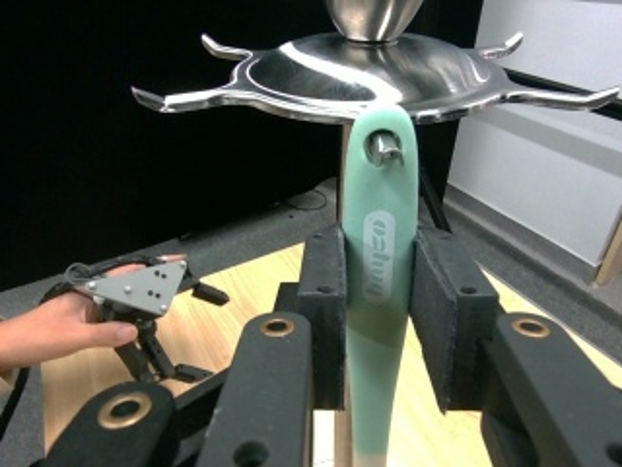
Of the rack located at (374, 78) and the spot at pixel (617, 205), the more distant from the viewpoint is the spot at pixel (617, 205).
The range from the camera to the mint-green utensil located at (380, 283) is 0.3 ft.
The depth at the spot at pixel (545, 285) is 4.9 ft.
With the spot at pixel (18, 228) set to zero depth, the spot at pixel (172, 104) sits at -4.0 ft.
